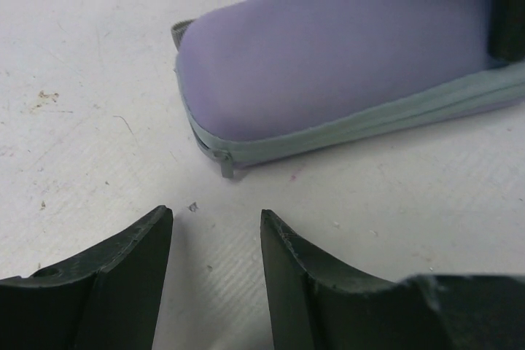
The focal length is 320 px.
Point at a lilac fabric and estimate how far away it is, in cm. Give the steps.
Location: (289, 63)
Opposite edges: (179, 73), (490, 59)
Span in the image = sqrt((490 - 179)**2 + (73 - 59)**2) = 311 px
True span ~ 12.6 cm
Distance from the camera = focal length * true span / span in the image = 320 * 12.6 / 311 = 13.0 cm
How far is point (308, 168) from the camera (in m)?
0.160
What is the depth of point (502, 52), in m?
0.119
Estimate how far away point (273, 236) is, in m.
0.107
